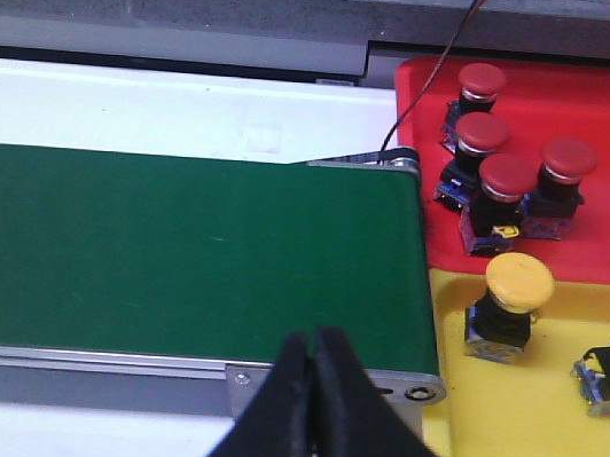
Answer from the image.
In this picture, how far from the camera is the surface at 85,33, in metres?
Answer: 0.548m.
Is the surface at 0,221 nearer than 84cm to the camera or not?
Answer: Yes.
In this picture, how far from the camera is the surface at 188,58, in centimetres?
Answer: 56.5cm.
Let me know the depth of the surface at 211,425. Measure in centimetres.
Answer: 34.1cm.
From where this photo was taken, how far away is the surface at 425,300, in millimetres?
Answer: 321mm.
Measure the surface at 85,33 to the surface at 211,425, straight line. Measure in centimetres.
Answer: 40.1cm.
